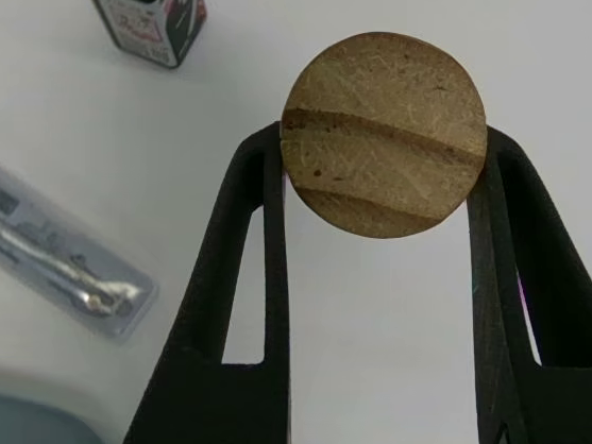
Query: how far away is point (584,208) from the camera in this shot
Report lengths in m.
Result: Roughly 0.366 m.
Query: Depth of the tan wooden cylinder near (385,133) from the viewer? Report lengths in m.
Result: Roughly 0.086 m.
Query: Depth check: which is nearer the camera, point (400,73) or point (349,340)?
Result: Point (400,73).
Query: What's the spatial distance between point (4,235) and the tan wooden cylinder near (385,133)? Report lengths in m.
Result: Roughly 0.301 m.
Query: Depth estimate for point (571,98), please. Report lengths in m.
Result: Roughly 0.383 m.
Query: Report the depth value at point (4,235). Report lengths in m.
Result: Roughly 0.344 m.
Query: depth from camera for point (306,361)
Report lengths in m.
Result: Roughly 0.345 m.
